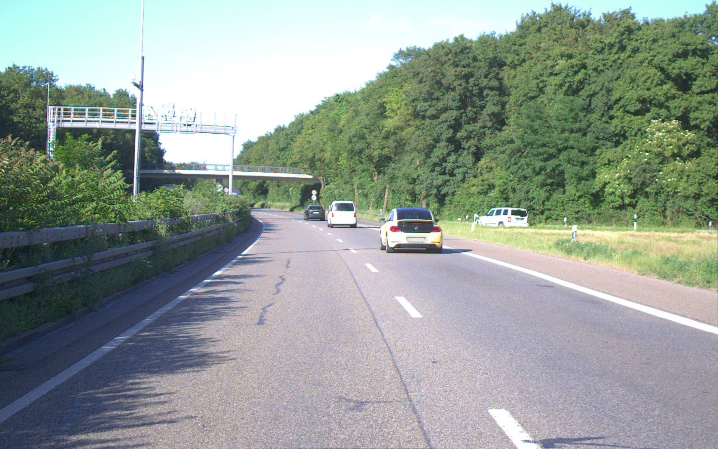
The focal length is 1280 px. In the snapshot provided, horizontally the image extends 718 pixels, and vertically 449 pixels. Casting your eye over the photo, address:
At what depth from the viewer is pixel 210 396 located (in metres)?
10.2

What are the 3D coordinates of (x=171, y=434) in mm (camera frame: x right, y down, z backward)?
(-1240, 1424, -8558)

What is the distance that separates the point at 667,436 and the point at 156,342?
7013 millimetres

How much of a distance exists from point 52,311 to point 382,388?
20.4 feet

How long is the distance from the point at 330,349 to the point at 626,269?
18.4 meters

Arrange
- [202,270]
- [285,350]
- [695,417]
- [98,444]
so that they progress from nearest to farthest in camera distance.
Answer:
[98,444]
[695,417]
[285,350]
[202,270]

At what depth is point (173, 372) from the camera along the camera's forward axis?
11.7m

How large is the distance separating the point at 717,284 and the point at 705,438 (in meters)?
16.7

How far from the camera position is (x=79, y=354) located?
13.0 metres

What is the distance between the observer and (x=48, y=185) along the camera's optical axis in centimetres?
1882

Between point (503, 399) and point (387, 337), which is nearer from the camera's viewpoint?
point (503, 399)

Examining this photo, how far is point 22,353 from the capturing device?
13.6 m

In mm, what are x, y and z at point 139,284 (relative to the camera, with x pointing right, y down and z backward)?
(-3711, 1086, -21889)

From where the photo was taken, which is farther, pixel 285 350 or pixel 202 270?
pixel 202 270

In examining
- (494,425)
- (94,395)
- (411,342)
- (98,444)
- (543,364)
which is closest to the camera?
(98,444)

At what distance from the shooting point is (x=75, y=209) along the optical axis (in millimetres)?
20600

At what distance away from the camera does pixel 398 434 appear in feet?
28.6

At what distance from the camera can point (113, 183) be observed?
2345cm

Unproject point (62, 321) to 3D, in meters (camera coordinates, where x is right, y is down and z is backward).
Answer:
(-3.61, 1.24, -15.73)

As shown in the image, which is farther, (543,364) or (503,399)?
(543,364)

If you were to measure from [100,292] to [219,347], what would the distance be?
4793 mm

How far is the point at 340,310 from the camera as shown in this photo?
1885cm

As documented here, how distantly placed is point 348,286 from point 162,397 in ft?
45.9
